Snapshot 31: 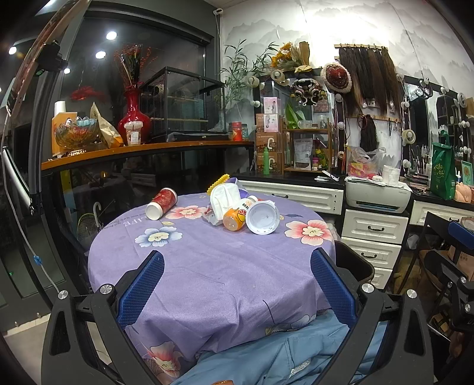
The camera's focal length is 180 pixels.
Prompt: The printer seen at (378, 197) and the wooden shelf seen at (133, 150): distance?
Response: 1257mm

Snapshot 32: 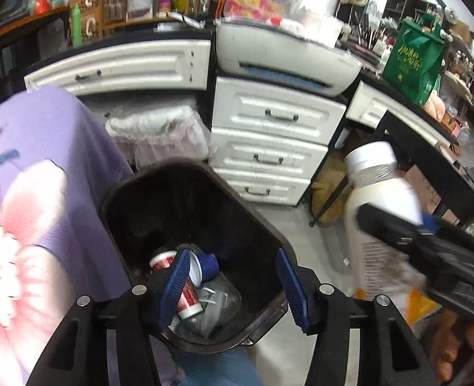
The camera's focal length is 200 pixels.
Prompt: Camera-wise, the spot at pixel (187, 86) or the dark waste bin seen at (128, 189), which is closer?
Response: the dark waste bin seen at (128, 189)

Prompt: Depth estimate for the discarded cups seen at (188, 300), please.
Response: 419mm

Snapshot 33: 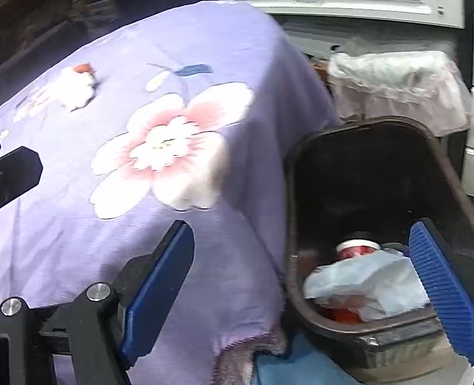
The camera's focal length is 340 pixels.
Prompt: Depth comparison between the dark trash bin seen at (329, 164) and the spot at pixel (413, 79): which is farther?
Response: the spot at pixel (413, 79)

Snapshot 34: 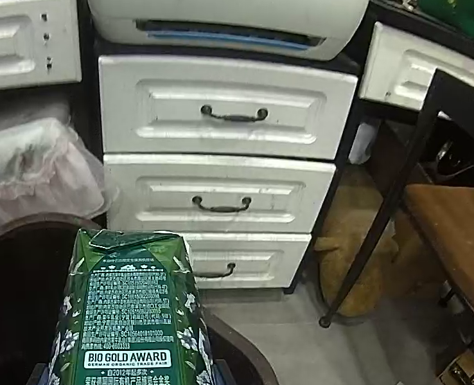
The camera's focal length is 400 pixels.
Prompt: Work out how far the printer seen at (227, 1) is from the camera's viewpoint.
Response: 500mm

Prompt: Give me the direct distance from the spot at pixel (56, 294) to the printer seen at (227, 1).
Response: 433mm

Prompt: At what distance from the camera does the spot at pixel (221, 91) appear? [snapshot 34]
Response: 620mm

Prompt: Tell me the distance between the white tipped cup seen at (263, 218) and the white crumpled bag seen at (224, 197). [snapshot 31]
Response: 136mm

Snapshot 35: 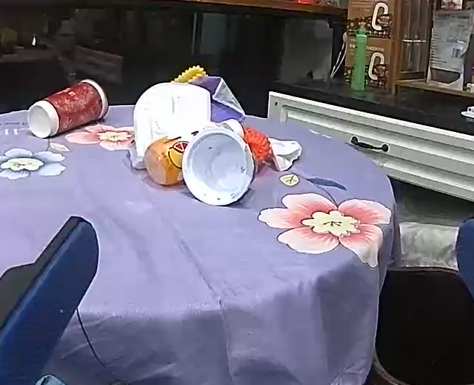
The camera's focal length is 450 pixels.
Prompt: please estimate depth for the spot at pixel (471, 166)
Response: 916mm

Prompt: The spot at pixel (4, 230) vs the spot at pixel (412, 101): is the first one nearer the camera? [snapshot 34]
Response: yes

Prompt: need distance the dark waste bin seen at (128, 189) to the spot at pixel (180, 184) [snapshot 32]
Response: 107mm

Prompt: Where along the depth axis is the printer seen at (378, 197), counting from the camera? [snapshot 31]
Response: 768mm

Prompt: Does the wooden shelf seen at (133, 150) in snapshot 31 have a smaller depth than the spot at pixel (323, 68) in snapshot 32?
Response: no

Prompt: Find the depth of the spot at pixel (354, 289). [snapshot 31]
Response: 63mm

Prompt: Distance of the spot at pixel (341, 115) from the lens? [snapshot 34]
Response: 691mm

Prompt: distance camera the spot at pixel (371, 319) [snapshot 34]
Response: 1000mm

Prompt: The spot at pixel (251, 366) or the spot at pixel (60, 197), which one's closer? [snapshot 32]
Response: the spot at pixel (60, 197)

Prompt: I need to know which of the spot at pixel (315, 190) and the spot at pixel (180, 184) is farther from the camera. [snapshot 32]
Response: the spot at pixel (315, 190)

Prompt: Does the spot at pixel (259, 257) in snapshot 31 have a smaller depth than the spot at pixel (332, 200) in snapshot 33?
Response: yes

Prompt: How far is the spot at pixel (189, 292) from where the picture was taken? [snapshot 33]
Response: 249mm

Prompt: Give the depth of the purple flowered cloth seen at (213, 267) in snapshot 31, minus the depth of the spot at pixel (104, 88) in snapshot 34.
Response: -222mm

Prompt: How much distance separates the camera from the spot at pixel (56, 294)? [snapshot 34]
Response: 366mm

